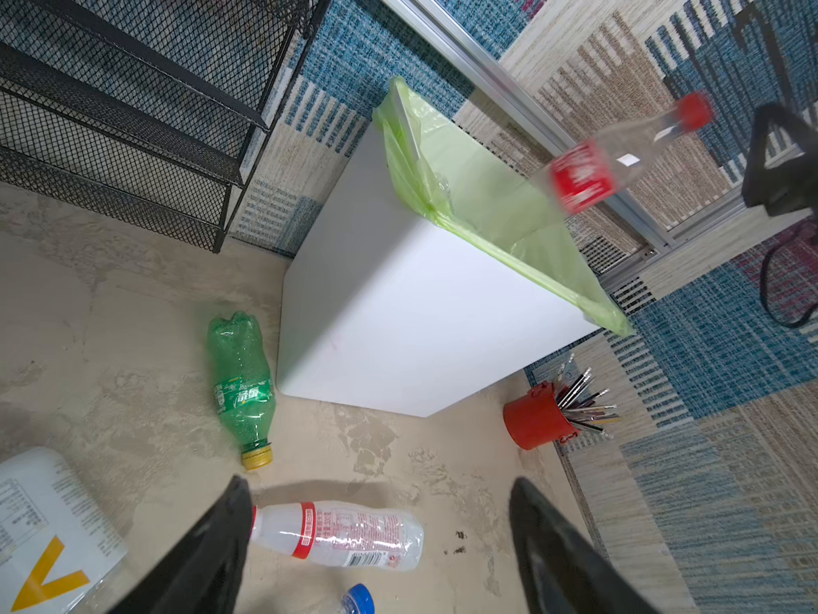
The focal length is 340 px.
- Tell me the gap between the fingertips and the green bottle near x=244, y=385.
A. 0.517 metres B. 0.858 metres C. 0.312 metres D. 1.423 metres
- C. 0.312 metres
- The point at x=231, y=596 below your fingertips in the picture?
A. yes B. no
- A. yes
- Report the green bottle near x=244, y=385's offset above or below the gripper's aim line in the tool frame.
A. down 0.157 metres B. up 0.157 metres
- A. down 0.157 metres
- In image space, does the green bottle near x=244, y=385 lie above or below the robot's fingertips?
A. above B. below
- A. above
